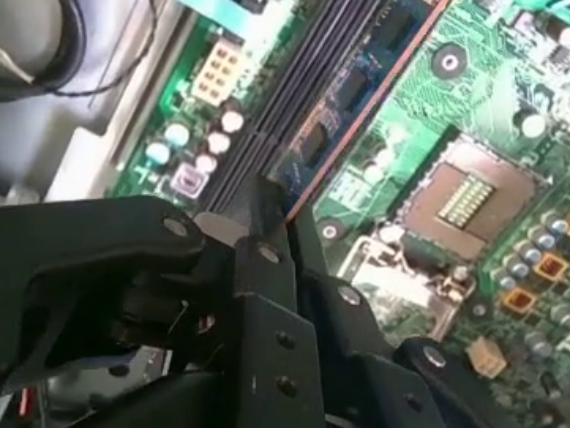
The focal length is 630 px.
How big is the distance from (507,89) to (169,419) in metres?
0.183

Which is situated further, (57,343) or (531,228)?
(531,228)

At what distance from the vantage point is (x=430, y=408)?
91 mm

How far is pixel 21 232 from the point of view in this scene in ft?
0.285

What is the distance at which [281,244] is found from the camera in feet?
0.424

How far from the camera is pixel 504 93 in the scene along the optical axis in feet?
0.724

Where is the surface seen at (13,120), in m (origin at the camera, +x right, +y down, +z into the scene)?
(-0.102, -0.035, 0.230)

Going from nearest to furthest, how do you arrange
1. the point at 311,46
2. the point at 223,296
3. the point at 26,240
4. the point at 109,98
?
the point at 26,240, the point at 223,296, the point at 311,46, the point at 109,98

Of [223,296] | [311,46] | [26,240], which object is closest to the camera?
[26,240]

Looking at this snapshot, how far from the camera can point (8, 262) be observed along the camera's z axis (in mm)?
80

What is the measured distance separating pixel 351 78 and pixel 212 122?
0.160ft

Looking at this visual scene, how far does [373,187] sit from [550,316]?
99 mm

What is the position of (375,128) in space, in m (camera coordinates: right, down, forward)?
(0.032, -0.030, 0.225)

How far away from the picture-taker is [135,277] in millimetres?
101

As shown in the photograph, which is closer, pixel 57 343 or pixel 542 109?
pixel 57 343

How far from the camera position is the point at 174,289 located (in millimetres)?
106

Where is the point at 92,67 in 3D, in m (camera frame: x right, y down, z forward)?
(-0.069, -0.053, 0.222)

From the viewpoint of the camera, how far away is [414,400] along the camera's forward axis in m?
0.092

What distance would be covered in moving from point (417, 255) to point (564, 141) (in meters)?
0.066

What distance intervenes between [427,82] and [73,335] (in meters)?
0.159

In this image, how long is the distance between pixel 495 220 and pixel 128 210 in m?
0.171

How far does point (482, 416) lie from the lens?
0.342ft

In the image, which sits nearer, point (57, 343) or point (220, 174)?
point (57, 343)
